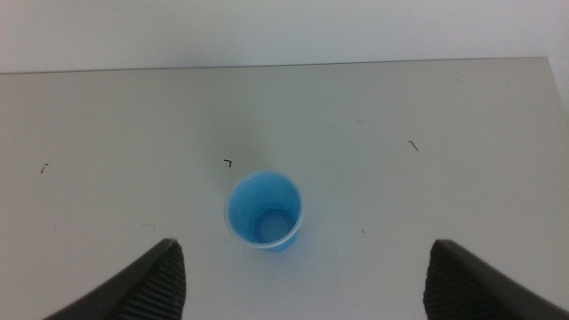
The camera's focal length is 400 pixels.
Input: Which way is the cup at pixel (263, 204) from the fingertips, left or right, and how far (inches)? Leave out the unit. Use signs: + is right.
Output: -1.1
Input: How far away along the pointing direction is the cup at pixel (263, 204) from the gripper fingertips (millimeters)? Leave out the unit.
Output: 279
